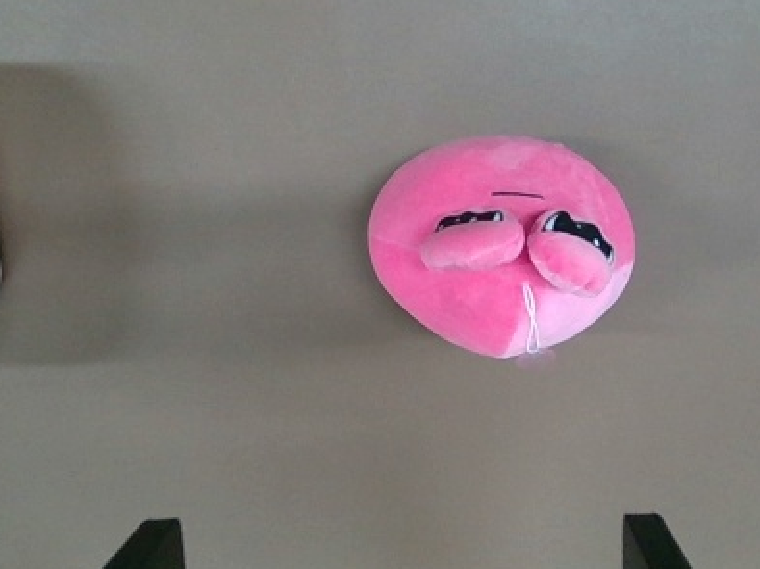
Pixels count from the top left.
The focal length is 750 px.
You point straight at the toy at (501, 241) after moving 4.1 centimetres right and 3.9 centimetres up.
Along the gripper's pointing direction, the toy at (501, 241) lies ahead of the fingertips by 26.9 centimetres.
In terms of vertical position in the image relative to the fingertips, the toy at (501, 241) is further up.
